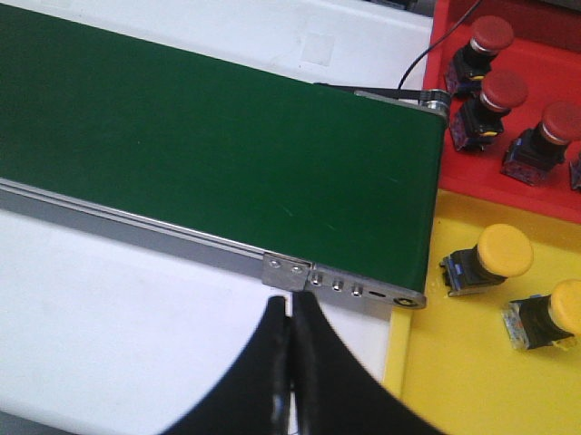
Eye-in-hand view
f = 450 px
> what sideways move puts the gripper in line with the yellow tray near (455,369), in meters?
right by 0.124 m
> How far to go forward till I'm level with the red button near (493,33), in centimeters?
32.6 cm
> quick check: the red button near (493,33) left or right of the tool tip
right
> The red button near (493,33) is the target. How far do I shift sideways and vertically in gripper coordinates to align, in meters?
right by 0.174 m / up by 0.074 m
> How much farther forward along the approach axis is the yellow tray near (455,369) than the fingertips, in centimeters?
18.2 cm
